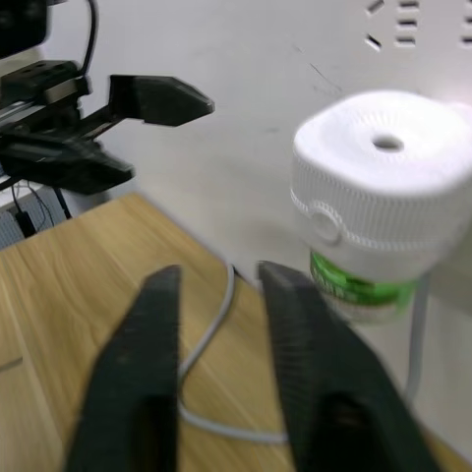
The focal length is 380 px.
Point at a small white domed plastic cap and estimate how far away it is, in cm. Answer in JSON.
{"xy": [394, 166], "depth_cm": 12.9}
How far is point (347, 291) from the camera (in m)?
0.163
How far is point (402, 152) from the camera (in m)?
0.135
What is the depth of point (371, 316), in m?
0.169
